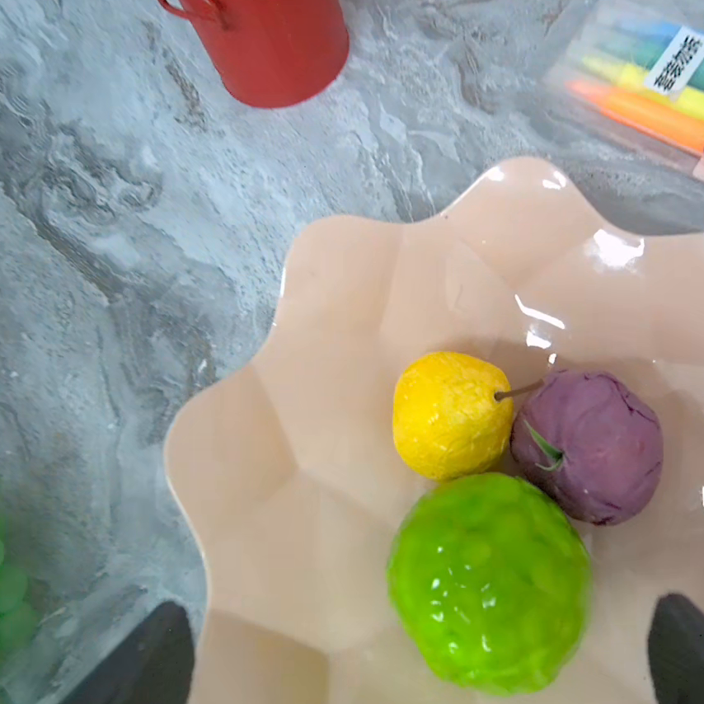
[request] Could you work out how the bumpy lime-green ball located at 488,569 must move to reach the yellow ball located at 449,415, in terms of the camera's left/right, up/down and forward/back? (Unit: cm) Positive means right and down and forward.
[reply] -1, -4, +4
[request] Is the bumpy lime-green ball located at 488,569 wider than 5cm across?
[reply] yes
